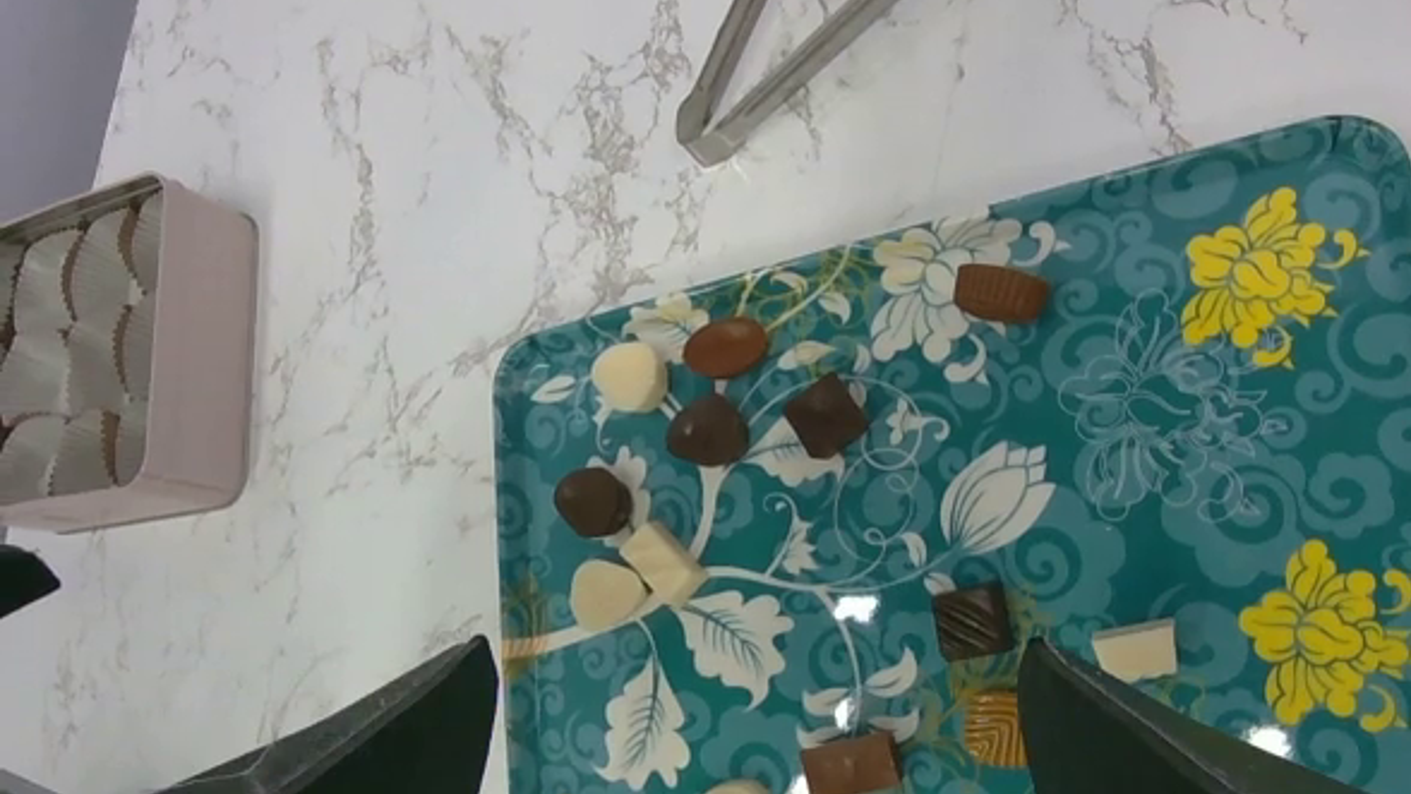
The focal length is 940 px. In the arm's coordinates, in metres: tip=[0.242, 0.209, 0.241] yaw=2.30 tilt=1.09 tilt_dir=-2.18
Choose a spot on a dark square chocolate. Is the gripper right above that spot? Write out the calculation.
Dark square chocolate: pixel (824, 413)
Spot straight below the gripper: (990, 687)
Gap right in the image: about -0.059 m
Gap up in the image: about 0.106 m
Image right, in the arm's axes = (cos(yaw), sin(yaw)) = (cos(2.30), sin(2.30)) = (-0.666, 0.746)
Image up, in the arm's axes = (-sin(yaw), cos(yaw)) = (-0.746, -0.666)
Move = gap right * image right + gap up * image up = -0.059 * (-0.666, 0.746) + 0.106 * (-0.746, -0.666) = (-0.040, -0.115) m
Target = tip + move = (0.242, 0.209) + (-0.040, -0.115) = (0.202, 0.094) m
Distance to move = sqrt((-0.040)^2 + (-0.115)^2) = 0.122 m
Lined up (within 0.02 m)? 0.122 >= 0.02, so no
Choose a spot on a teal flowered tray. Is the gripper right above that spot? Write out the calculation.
Teal flowered tray: pixel (1225, 444)
Spot straight below the gripper: (990, 687)
Gap right in the image: about 0.083 m
Gap up in the image: about 0.084 m
Image right, in the arm's axes = (cos(yaw), sin(yaw)) = (cos(2.30), sin(2.30)) = (-0.666, 0.746)
Image up, in the arm's axes = (-sin(yaw), cos(yaw)) = (-0.746, -0.666)
Move = gap right * image right + gap up * image up = 0.083 * (-0.666, 0.746) + 0.084 * (-0.746, -0.666) = (-0.118, 0.006) m
Target = tip + move = (0.242, 0.209) + (-0.118, 0.006) = (0.124, 0.215) m
Distance to move = sqrt((-0.118)^2 + 0.006^2) = 0.118 m
Lined up (within 0.02 m)? 0.118 >= 0.02, so no
